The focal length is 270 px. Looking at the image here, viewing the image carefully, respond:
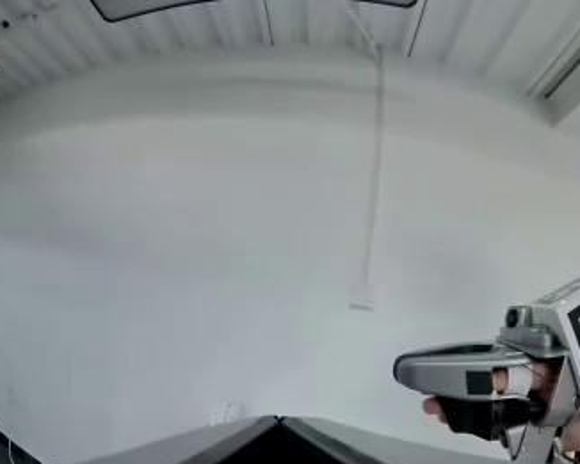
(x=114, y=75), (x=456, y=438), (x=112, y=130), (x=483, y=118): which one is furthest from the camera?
(x=114, y=75)

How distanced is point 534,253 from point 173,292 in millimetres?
1604

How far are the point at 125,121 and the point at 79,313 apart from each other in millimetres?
1075

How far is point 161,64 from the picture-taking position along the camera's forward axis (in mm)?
1511

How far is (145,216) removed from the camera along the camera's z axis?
1178 millimetres

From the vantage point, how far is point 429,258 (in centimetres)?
100.6

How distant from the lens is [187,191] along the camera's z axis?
1.193 metres

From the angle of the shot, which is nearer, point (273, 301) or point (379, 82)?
point (273, 301)

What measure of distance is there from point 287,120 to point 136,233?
87.8 centimetres

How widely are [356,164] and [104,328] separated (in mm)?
1350

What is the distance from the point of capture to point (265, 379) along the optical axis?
0.909 m

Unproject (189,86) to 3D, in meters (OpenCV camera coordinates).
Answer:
(-0.547, -0.829, 1.410)

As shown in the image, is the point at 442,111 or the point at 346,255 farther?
the point at 442,111

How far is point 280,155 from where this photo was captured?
3.947 feet

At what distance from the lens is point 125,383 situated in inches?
37.04

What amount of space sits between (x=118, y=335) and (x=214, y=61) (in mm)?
1544

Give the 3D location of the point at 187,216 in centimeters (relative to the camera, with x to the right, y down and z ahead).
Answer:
(-44.8, -7.9, 115.3)

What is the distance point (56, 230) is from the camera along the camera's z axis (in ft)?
4.015

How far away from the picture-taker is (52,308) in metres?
1.085

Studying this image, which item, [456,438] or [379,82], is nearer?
[456,438]

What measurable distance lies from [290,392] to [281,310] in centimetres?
31.7

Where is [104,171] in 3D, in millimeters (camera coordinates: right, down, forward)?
(-988, -359, 1294)

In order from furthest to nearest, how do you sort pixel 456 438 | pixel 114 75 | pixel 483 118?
1. pixel 114 75
2. pixel 483 118
3. pixel 456 438
